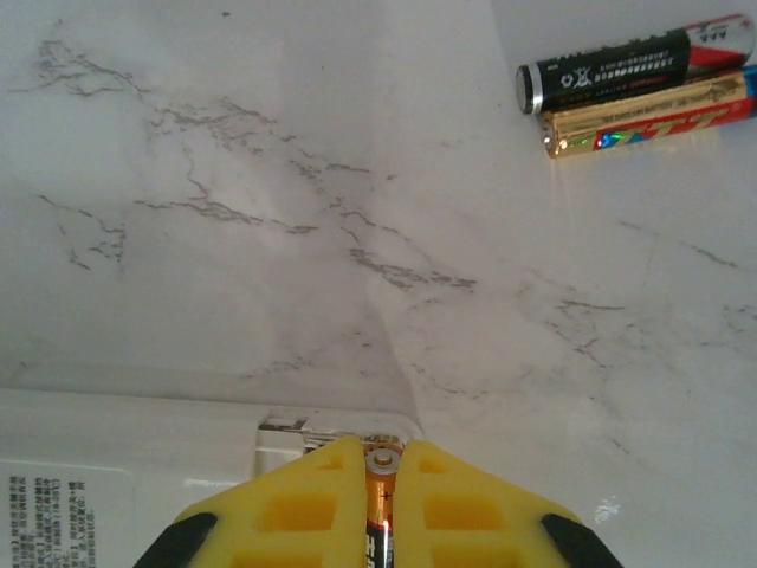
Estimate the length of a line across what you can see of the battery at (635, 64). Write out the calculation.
Actual size ≈ 1.0 cm
Edge pixels: (630, 41), (643, 93)
Size in the image = √((643 - 630)² + (93 - 41)²) = 54 px
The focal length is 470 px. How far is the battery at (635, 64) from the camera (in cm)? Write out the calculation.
Distance from the camera = focal length · actual size / size in the image = 470 · 1.0 / 54 = 8.7 cm
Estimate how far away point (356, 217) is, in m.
0.109
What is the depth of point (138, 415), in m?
0.104
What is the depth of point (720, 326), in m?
0.098
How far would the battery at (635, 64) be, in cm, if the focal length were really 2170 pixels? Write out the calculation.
Distance from the camera = focal length · actual size / size in the image = 2170 · 1.0 / 54 = 40.2 cm
